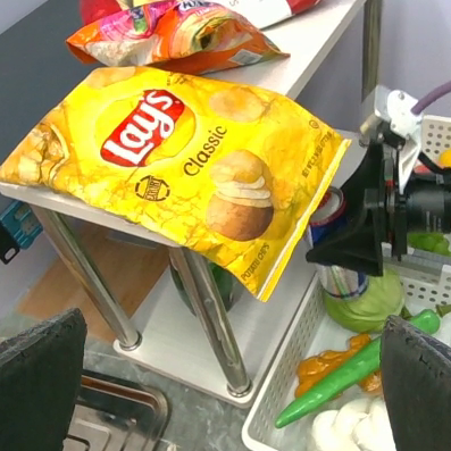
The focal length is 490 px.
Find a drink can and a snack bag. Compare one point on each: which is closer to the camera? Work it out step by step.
Drink can: at (343, 283), depth ≈ 57.7 cm
Snack bag: at (199, 156), depth ≈ 36.9 cm
Comparison: 36.9 < 57.7
Closer: snack bag
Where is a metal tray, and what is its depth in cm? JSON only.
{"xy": [122, 411], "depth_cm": 63.6}
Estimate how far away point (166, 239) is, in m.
0.333
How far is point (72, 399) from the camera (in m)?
0.136
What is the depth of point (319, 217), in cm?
48.8
